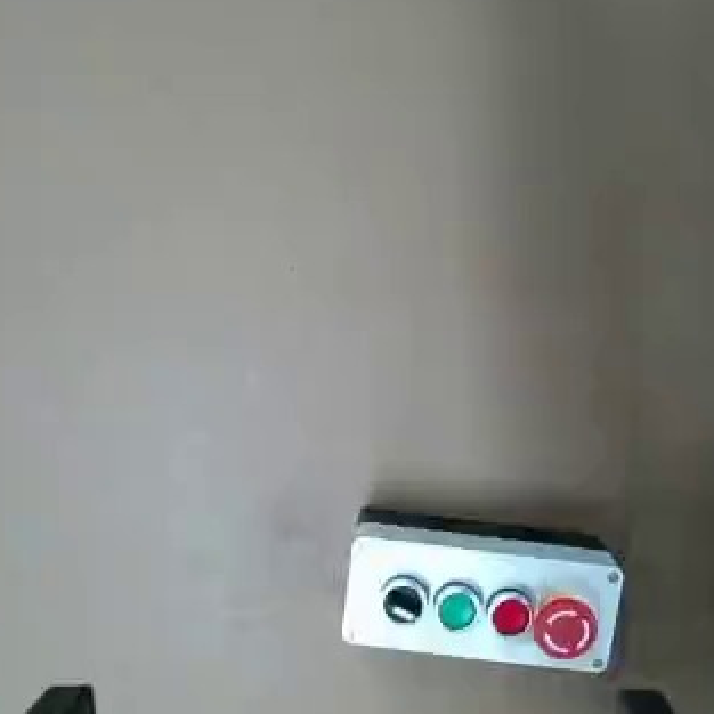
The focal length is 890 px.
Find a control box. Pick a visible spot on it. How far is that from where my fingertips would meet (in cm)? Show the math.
Where the fingertips would meet: at (362, 703), depth ≈ 15.6 cm
Control box: at (455, 587), depth ≈ 54.6 cm
Forward = object depth − fingertip depth = 54.6 − 15.6 = 39.0 cm
Right of the fingertips ≈ 3.6 cm
Down from the fingertips ≈ 5.5 cm
Total distance = √(forward² + right² + down²) = √(39.0² + 3.6² + 5.5²) = 39.6 cm
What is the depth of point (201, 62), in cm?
55.8
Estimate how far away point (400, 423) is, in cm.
60.0
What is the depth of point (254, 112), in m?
0.564
